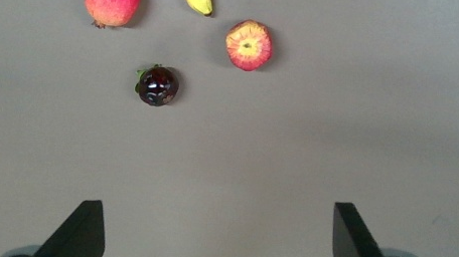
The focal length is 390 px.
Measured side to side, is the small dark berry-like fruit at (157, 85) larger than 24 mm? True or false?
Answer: True
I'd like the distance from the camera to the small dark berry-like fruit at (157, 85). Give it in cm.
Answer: About 57.5 cm from the camera.
